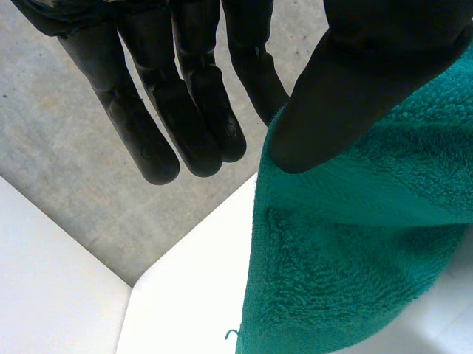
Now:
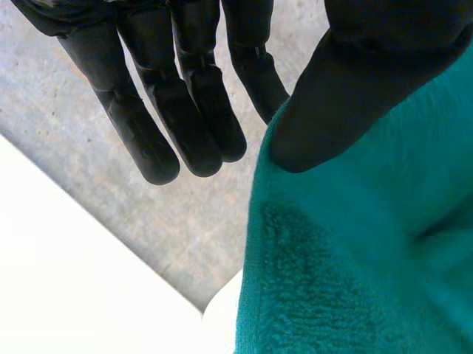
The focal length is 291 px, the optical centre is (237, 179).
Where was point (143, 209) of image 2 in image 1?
[69, 177]
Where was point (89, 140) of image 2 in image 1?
[5, 96]
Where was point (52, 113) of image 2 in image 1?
out of view
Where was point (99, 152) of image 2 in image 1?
[17, 110]
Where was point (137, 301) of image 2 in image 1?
[53, 273]
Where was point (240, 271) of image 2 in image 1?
[174, 246]
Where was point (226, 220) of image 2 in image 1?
[161, 193]
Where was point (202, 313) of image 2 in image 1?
[130, 288]
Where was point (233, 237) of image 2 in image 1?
[168, 211]
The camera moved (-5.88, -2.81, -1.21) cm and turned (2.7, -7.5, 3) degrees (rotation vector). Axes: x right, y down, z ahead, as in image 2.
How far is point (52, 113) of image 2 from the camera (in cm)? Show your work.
In image 1: out of view, so can't triangulate
Depth ≈ 63.4 cm
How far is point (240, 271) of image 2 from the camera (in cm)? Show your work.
In image 1: (174, 246)
Lens distortion: small
Corrected for the turn = (174, 246) rotated by (-2.7, 7.5, -3) degrees = (216, 261)
Shift in x = 216 − 240 = -24 px
Pixels from centre = 216 − 237 = -21 px
Depth = (focal length × move right − pixels from centre × move ahead) ÷ shift = (291 × (-5.88) − (-21) × (-1.21)) ÷ (-24) = (-1711.08 − 25.41) ÷ (-24) = -1736.49 ÷ (-24) = 72.4 cm
